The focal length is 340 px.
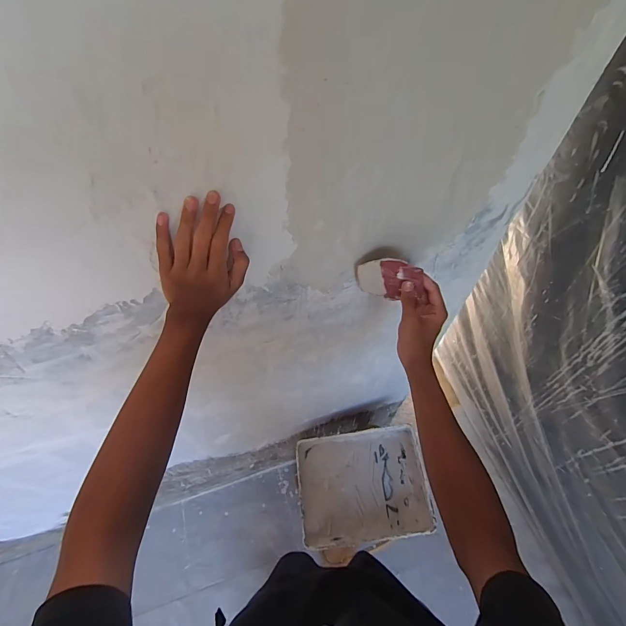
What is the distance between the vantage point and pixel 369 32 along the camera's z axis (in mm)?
288

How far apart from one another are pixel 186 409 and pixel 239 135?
1.928 ft

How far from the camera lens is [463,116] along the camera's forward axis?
0.376 metres

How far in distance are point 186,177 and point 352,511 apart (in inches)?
36.91

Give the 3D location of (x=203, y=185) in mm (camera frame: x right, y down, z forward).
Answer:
(-112, -130, 351)

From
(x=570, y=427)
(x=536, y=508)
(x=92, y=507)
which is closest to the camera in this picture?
(x=92, y=507)

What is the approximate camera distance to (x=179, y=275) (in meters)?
0.394

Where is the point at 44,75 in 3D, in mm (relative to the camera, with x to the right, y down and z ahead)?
(-197, -174, 251)

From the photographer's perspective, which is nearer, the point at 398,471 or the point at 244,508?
the point at 398,471

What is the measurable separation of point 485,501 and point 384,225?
1.247ft

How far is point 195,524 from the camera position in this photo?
1287 millimetres

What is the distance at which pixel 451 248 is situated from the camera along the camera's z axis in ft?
1.843

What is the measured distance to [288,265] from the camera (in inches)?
18.84

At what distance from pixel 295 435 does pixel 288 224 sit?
0.892 m

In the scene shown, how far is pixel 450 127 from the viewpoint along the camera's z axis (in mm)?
382

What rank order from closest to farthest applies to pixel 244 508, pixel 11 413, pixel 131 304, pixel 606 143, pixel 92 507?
pixel 92 507 < pixel 131 304 < pixel 606 143 < pixel 11 413 < pixel 244 508

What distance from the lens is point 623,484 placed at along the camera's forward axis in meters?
0.708

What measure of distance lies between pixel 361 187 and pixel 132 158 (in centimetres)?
23.9

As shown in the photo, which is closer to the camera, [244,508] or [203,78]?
[203,78]

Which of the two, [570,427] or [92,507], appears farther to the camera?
[570,427]

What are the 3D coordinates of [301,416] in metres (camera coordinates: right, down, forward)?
(-0.034, 0.314, 1.037)

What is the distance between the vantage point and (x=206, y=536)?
4.161 feet

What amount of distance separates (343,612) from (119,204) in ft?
1.677
